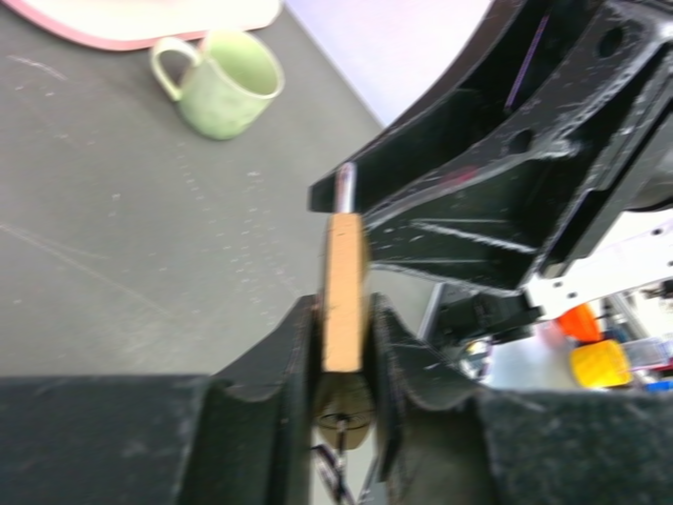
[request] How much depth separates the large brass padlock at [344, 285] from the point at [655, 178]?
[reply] 4.3 cm
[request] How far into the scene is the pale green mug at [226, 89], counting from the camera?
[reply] 39.9 cm
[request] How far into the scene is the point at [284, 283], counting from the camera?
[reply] 45.8 cm
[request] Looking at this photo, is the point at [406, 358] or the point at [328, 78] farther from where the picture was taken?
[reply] the point at [328, 78]
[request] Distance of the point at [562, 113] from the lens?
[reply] 11.7 cm
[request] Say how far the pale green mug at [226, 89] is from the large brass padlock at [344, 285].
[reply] 35.6 cm
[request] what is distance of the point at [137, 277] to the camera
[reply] 35.4 cm
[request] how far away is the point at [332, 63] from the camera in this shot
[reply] 71.0 cm
